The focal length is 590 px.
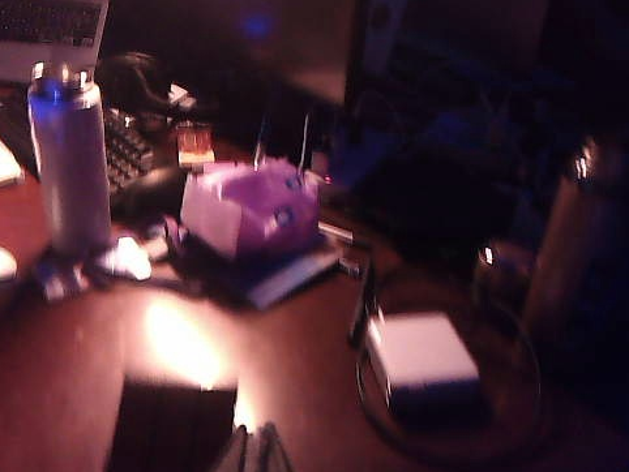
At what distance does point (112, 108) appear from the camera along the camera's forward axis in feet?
3.183

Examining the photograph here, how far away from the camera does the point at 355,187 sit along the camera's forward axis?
804mm

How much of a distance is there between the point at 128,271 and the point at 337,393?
26.3 centimetres

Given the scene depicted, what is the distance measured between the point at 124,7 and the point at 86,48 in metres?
0.109

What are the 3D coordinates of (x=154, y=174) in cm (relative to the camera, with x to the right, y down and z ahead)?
(-19.8, -7.7, 73.2)

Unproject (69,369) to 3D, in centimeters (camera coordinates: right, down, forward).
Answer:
(-20.5, 11.2, 50.5)

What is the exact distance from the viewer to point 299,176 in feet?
2.271

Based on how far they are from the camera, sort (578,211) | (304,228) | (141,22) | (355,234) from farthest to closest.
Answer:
(141,22) → (355,234) → (304,228) → (578,211)

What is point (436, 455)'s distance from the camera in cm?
45.9

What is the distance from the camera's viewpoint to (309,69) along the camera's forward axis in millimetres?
790

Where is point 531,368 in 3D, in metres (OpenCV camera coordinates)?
(0.198, 0.121, 0.553)

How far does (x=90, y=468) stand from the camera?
0.422m

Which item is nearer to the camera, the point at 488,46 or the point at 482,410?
the point at 482,410

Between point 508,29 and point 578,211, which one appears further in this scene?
point 508,29

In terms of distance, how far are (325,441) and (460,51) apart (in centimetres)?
100.9

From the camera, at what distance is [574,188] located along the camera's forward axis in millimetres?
487

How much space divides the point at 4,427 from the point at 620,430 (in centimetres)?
48.2

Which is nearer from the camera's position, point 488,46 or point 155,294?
point 155,294

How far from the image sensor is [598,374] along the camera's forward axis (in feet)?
1.814

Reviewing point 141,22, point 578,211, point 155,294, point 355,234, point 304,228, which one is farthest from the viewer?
point 141,22

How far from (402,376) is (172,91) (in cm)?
71.9

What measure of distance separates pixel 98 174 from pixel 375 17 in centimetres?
92.2

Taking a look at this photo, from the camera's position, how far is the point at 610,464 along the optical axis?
0.467 metres
